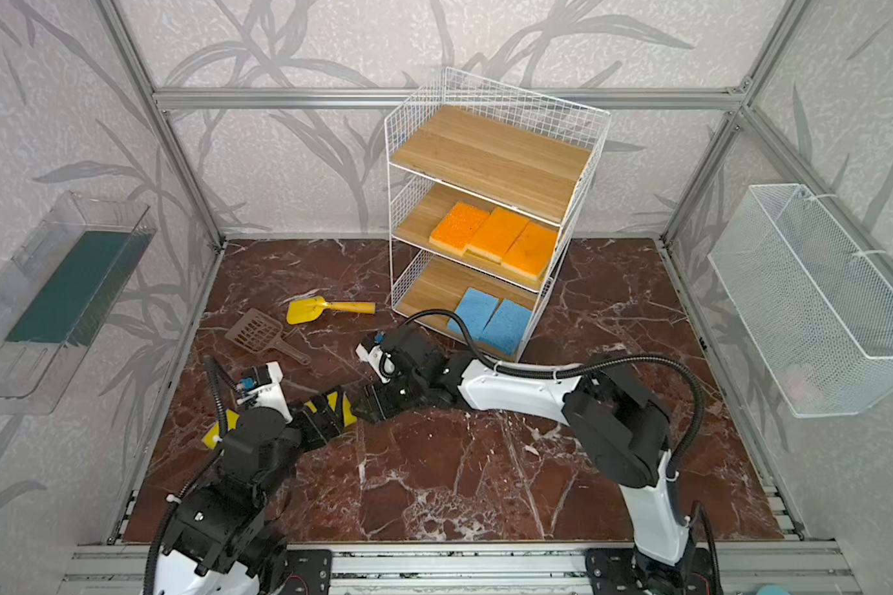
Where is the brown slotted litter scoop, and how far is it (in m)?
(255, 330), 1.054 m
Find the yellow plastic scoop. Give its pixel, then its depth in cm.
(305, 309), 107.7 cm
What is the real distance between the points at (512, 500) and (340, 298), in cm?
56.6
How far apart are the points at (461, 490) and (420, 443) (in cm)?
11.1
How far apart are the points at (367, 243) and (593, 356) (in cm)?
77.2
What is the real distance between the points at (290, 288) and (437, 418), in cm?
47.4
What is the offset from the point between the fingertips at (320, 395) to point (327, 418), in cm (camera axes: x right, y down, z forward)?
3.0, 1.0, -9.3
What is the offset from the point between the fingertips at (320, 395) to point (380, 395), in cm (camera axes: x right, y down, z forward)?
9.5, 0.5, 2.5
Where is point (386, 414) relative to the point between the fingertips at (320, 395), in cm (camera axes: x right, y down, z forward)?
10.6, 3.6, 1.8
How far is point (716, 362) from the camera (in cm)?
106.2
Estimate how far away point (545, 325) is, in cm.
106.7
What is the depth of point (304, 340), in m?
1.041
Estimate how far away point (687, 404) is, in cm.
95.0
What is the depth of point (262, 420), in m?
0.574
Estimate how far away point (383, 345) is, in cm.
75.6
